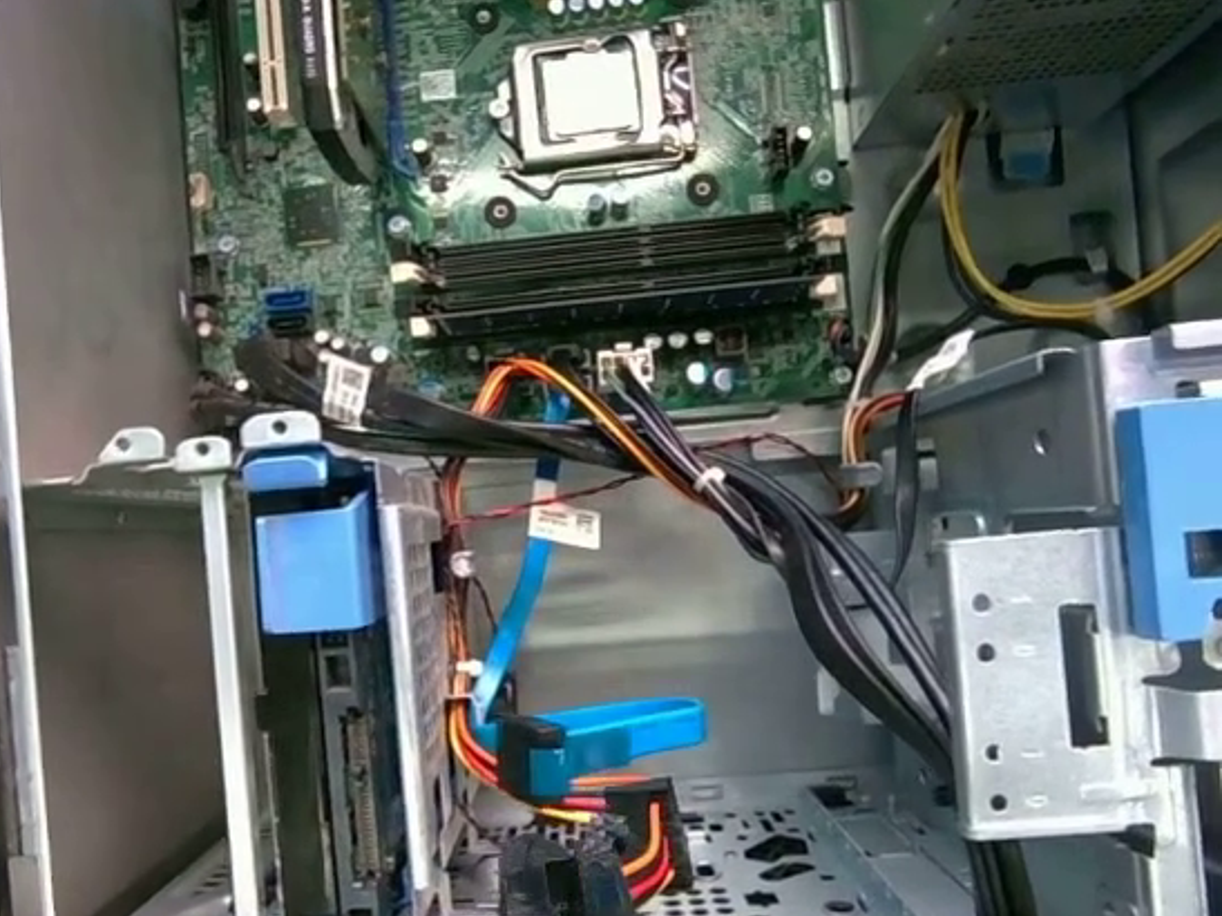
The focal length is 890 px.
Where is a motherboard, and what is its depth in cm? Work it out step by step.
Pixel: (450, 177)
Endpoints: (191, 197), (847, 197)
Size in pixels = 847 − 191 = 656 px
Actual size ≈ 24.3 cm
Depth = focal length × actual size / size in pixels = 890 × 24.3 / 656 = 33.0 cm
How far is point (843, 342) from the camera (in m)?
0.316
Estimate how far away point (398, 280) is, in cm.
31.3
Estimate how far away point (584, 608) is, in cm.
34.5
